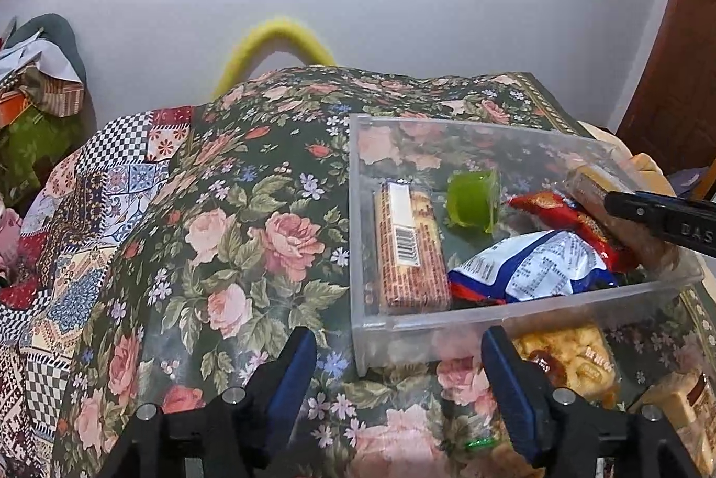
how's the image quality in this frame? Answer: It's fairly well lit and mostly clear, with slightly soft detail.
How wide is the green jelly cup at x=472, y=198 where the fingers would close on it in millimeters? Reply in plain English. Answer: About 40 millimeters, judging by the image.
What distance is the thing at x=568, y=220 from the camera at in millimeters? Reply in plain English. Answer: 214 millimeters.
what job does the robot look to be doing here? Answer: It seems to be sorting packaged items into or out of a clear bin.
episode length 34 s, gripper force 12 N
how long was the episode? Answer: 34 s
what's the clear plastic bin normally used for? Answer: storing or carrying small items
